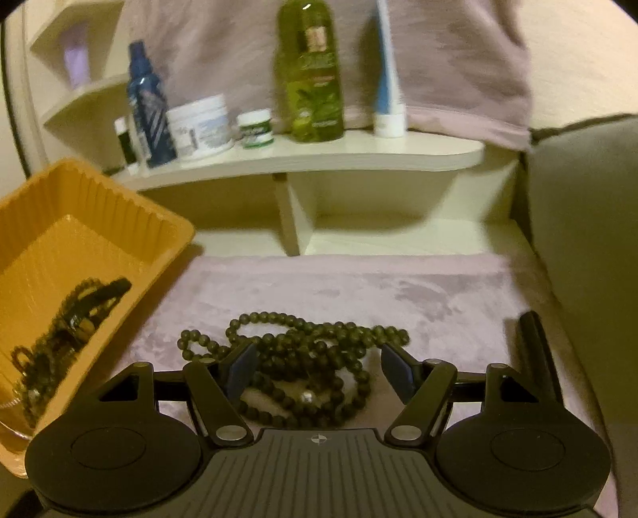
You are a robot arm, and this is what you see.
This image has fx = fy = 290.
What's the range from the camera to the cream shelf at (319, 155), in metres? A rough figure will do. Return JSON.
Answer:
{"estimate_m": 0.21}
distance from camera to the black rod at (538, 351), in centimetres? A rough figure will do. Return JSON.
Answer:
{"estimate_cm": 14}
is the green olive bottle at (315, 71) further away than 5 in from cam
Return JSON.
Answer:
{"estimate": true}
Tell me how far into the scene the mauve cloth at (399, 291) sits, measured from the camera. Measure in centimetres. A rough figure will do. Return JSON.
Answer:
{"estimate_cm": 22}
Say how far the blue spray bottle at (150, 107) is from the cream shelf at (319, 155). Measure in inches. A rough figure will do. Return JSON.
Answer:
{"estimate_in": 8}
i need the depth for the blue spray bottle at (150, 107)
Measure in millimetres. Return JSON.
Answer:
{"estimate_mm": 237}
